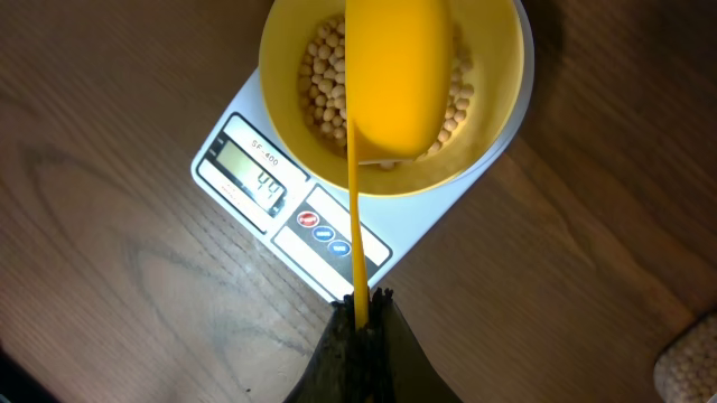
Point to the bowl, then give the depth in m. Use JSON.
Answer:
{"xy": [500, 112], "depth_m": 0.166}

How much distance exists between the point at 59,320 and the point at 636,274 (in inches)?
17.54

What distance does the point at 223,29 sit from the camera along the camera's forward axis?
0.256m

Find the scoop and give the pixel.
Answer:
[399,67]

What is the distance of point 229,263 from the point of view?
278 millimetres

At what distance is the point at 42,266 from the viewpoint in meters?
0.302

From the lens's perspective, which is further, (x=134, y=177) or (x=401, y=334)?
(x=134, y=177)

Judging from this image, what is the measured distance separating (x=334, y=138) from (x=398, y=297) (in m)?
0.128

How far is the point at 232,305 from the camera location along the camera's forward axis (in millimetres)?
281

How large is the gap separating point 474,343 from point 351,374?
227 mm

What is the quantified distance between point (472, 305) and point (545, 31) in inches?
7.32

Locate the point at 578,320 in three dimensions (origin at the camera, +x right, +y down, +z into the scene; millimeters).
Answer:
(152, 83, 246)

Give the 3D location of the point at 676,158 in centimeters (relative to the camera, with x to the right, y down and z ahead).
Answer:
(20.1, -2.6, 22.5)

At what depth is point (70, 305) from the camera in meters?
0.303

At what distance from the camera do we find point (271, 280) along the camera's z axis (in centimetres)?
27.4

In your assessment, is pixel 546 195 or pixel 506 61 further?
pixel 546 195

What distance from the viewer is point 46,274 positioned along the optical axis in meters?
0.302

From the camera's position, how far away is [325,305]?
27.1 centimetres

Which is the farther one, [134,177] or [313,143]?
[134,177]
